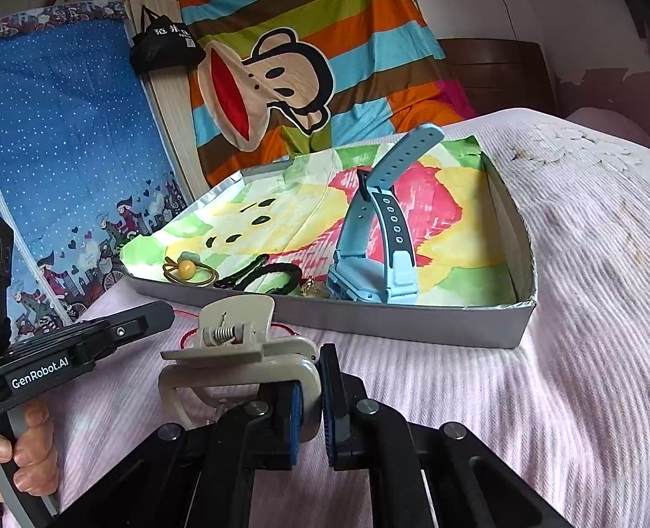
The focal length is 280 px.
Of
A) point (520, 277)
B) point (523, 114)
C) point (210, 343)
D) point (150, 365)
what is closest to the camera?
point (210, 343)

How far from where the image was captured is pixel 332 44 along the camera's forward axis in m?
1.107

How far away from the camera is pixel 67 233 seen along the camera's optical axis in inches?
22.73

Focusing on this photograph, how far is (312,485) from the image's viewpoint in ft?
0.301

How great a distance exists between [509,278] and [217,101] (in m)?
1.435

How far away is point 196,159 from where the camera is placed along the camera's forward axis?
1.228 metres

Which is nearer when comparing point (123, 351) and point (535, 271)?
point (535, 271)

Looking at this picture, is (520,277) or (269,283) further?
(269,283)

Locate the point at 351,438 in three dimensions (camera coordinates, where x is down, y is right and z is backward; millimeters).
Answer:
(47, 8, -66)

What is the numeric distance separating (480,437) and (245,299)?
0.111 metres

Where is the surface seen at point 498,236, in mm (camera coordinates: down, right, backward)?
(-23, 134, -188)

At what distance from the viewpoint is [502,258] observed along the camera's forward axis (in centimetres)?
17.1

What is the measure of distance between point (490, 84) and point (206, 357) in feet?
5.424

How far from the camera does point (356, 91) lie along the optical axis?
3.690ft

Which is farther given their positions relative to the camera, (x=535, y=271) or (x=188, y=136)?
(x=188, y=136)

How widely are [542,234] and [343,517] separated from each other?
0.216m

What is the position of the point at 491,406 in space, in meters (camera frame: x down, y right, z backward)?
(0.059, 0.072, -0.094)

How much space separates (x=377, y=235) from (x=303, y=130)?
3.736 ft

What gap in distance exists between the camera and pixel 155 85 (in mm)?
934

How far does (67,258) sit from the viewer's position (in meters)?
0.573

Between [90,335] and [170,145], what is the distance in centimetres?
127.5

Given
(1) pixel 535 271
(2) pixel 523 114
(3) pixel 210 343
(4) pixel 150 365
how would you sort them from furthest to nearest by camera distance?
(2) pixel 523 114 → (4) pixel 150 365 → (1) pixel 535 271 → (3) pixel 210 343

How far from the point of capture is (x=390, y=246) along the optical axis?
13.8 cm
